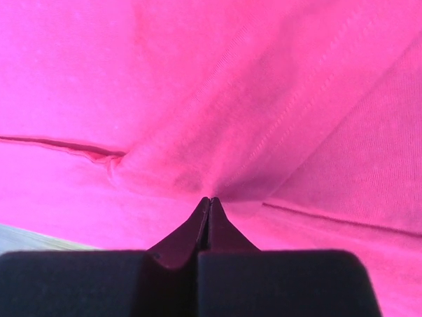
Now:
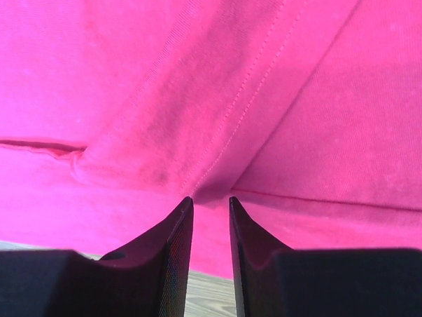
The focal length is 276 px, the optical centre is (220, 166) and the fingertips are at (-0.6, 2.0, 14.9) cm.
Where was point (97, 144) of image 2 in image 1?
[137, 154]
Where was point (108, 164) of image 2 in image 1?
[145, 173]
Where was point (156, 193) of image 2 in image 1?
[187, 202]
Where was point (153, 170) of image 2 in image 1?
[188, 181]
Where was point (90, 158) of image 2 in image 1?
[128, 166]
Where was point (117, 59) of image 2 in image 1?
[162, 73]
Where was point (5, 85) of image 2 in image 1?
[50, 90]
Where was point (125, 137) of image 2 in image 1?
[166, 149]
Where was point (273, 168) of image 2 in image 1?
[307, 188]
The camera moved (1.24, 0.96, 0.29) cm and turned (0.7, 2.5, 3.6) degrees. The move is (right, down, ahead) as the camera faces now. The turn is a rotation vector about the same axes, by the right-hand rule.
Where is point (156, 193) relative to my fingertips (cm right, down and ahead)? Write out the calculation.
Same point in image 1: (187, 202)
Lens distortion: small
Corrected for the turn = (187, 202) rotated by (-0.7, -2.5, -3.6) degrees = (177, 208)
Shift in x = 177 − 156 = 21 px
Pixels from centre = 177 − 220 = -43 px
Depth = (focal length × move right − pixels from centre × move ahead) / shift = (276 × 1.24 − (-43) × 0.29) / 21 = (342.24 − (-12.47)) / 21 = 354.71 / 21 = 16.9 cm
Right of the camera = (x − centre x) × depth / focal length = (156 − 220) × 16.9 / 276 = -3.9 cm
Down from the camera = (y − centre y) × depth / focal length = (193 − 166) × 16.9 / 276 = 1.7 cm
From the fingertips = (right, down, depth) − fingertips = (-3.9, 1.7, 16.9) − (-0.6, 2.0, 14.9) = (-3.3, -0.3, 2.0) cm
If I closed now, would that point be between the fingertips? no
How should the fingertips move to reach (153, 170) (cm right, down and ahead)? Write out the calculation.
Same point in image 1: (188, 181)
Lens distortion: small
Corrected for the turn = (188, 181) rotated by (-0.7, -2.5, -3.6) degrees = (177, 187)
Shift in x = 177 − 153 = 24 px
Pixels from centre = 177 − 220 = -43 px
Depth = (focal length × move right − pixels from centre × move ahead) / shift = (276 × 1.24 − (-43) × 0.29) / 24 = (342.24 − (-12.47)) / 24 = 354.71 / 24 = 14.8 cm
Right of the camera = (x − centre x) × depth / focal length = (153 − 220) × 14.8 / 276 = -3.6 cm
Down from the camera = (y − centre y) × depth / focal length = (170 − 166) × 14.8 / 276 = 0.2 cm
From the fingertips = (right, down, depth) − fingertips = (-3.6, 0.2, 14.8) − (-0.6, 2.0, 14.9) = (-3.0, -1.8, -0.1) cm
If I closed now, would that point be between the fingertips? maybe
